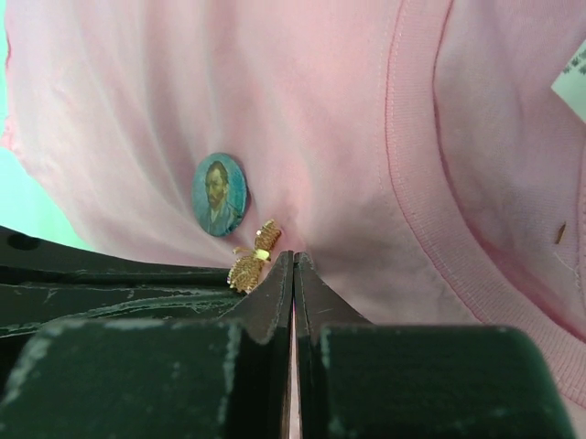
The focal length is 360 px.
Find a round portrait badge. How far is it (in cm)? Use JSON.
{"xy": [218, 191], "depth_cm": 19.0}
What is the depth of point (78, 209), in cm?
33.5
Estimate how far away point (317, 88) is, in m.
0.146
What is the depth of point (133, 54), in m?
0.240
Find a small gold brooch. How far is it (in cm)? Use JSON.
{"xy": [244, 273], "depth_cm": 14.8}
